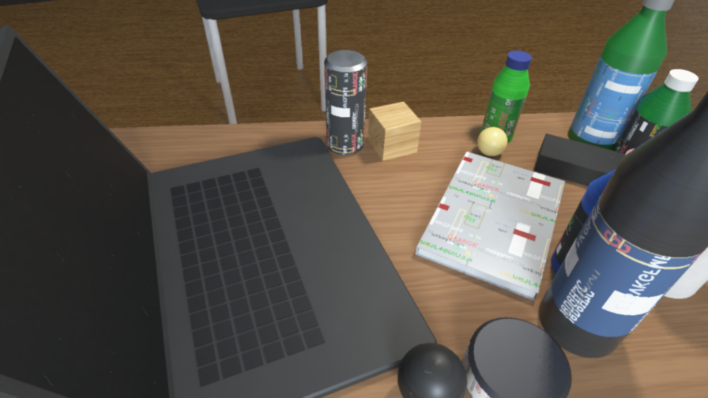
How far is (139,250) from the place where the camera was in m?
0.43

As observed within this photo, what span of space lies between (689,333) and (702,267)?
6.7 centimetres

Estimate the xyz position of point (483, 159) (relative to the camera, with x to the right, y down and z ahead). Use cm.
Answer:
(17.5, -5.4, 59.6)

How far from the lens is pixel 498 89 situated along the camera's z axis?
59.2 cm

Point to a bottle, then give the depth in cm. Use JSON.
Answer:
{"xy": [508, 94], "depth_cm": 58.6}

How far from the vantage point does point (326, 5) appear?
266.9cm

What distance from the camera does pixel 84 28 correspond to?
2.39 meters

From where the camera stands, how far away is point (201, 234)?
1.615ft

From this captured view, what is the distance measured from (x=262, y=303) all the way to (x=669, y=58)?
2.62 metres

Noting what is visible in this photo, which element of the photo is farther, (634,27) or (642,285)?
(634,27)

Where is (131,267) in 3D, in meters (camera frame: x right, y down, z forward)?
(-0.203, 0.062, 0.402)

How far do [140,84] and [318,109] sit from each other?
832 millimetres

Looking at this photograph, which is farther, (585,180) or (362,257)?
(585,180)

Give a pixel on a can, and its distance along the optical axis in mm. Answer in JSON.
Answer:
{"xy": [515, 362], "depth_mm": 369}

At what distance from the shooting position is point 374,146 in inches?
24.60

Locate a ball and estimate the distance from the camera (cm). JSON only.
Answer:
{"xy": [431, 373], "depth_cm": 34.0}

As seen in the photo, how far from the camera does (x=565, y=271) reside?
0.39 meters

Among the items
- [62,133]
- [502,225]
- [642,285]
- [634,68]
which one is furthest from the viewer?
[634,68]

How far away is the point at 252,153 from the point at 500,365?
0.40 metres

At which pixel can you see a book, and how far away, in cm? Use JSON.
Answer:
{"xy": [495, 224], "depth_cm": 51.0}

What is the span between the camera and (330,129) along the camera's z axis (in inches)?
23.29
